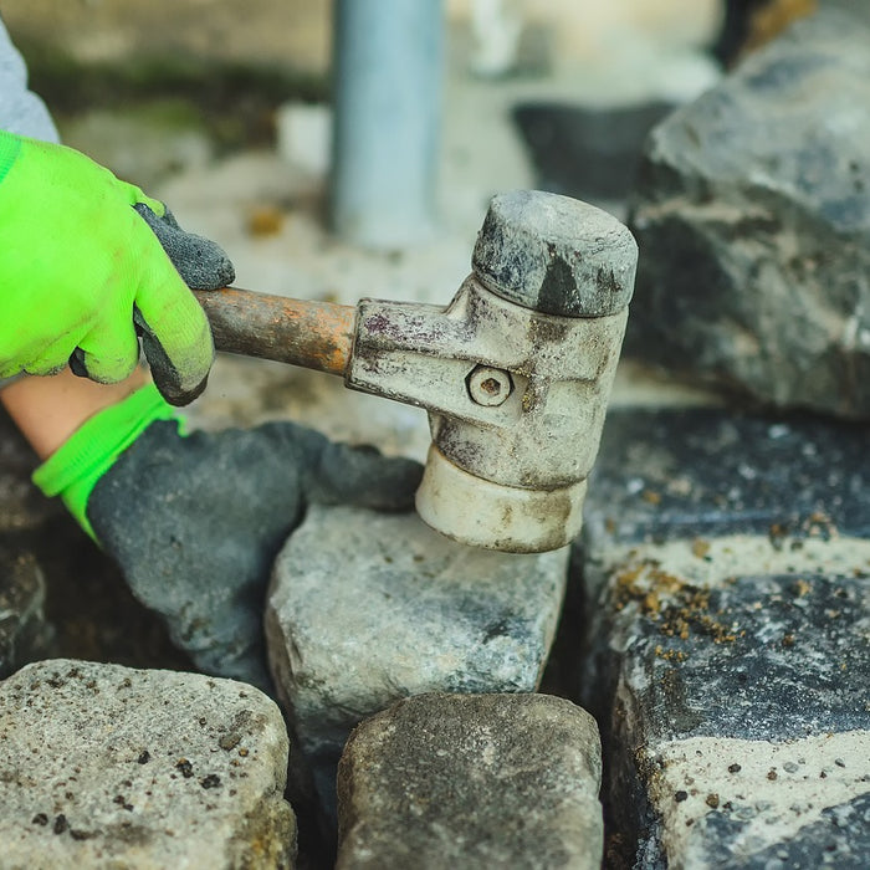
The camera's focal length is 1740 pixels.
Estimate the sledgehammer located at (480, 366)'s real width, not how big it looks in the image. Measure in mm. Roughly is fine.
123 millimeters
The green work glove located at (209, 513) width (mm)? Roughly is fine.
90 millimeters
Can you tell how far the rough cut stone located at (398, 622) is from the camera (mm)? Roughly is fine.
643 millimeters
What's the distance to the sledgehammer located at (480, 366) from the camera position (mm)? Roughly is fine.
618 millimeters
